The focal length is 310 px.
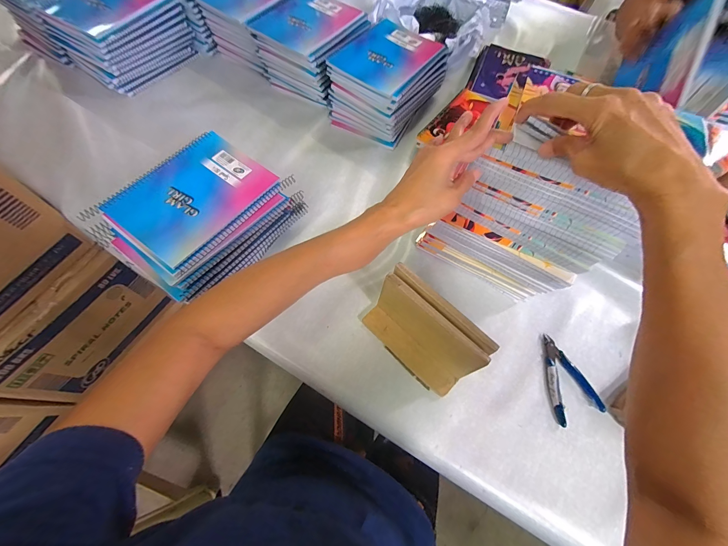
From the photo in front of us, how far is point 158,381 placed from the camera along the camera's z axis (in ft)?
0.814

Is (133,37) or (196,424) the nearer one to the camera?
(133,37)

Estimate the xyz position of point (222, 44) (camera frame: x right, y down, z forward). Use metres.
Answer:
(-0.338, -0.548, 0.737)

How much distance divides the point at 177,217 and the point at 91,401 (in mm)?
266

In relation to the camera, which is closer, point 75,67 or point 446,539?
point 75,67

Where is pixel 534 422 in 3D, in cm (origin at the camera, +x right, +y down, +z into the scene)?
(23.8, 20.9, 43.0)

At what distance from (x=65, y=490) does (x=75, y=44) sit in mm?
870

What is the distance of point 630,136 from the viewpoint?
224mm

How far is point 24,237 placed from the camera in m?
0.495

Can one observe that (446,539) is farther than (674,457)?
Yes

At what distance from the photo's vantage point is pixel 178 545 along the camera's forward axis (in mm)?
215

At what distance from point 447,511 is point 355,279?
3.504 feet

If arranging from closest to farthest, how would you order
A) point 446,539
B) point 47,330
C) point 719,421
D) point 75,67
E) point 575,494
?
point 719,421, point 575,494, point 47,330, point 75,67, point 446,539

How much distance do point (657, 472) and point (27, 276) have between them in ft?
2.768

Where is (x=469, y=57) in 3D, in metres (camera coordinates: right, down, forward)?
(0.257, -0.527, 0.751)

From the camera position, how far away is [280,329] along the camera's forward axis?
46.4 centimetres

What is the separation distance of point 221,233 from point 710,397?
0.496m

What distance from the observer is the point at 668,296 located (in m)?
0.214

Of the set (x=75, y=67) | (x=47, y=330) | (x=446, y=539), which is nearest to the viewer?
(x=47, y=330)

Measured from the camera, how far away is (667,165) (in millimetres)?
213

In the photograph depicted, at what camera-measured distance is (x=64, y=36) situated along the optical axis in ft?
2.058

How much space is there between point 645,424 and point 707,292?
0.334ft

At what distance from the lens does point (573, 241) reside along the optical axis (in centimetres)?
36.0
